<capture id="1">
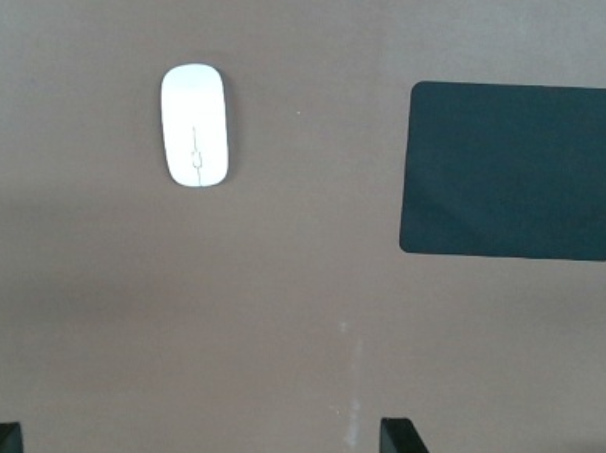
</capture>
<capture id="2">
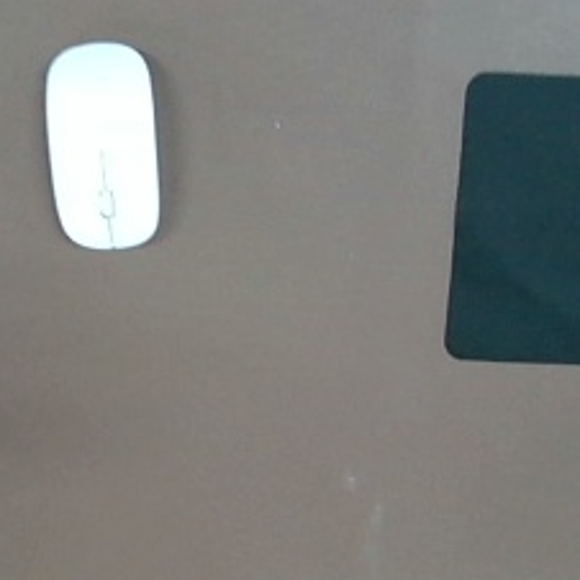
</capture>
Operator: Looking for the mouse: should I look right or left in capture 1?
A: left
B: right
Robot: A
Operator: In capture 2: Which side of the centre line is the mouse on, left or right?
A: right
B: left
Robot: B
